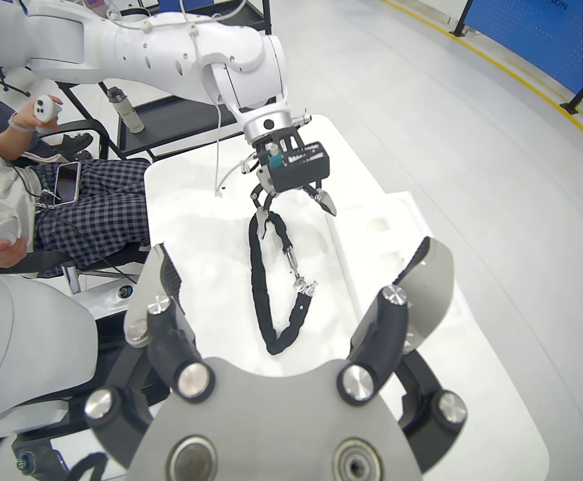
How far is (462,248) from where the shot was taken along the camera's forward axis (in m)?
1.098

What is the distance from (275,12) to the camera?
245.1 cm

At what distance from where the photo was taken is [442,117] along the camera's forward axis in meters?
1.541

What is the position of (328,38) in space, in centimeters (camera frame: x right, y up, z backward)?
(46.5, 197.1, -210.0)

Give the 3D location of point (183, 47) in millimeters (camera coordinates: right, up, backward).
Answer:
(-120, 224, -249)

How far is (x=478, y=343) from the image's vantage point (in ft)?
1.292

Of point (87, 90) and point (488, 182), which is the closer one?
point (488, 182)

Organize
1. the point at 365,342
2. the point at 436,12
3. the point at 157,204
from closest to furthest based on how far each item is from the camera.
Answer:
the point at 365,342 → the point at 157,204 → the point at 436,12

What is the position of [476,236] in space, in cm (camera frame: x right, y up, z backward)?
(105.9, -2.4, -112.2)

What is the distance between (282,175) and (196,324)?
0.360m

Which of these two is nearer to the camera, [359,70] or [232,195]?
[232,195]

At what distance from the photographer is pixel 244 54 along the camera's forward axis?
25.2 centimetres

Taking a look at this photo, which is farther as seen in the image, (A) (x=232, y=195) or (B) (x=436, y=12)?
(B) (x=436, y=12)

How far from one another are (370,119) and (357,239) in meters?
1.443

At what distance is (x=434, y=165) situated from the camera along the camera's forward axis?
4.422ft

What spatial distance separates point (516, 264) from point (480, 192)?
0.463 meters

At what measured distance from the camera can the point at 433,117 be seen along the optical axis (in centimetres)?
154.1

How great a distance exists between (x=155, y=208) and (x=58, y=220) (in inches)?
12.22

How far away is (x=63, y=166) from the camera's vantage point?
0.665 metres

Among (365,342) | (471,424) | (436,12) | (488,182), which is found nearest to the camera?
(365,342)

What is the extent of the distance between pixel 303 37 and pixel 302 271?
2670 mm

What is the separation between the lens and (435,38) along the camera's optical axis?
2.093 m

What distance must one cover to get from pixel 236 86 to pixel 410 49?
2.704 meters
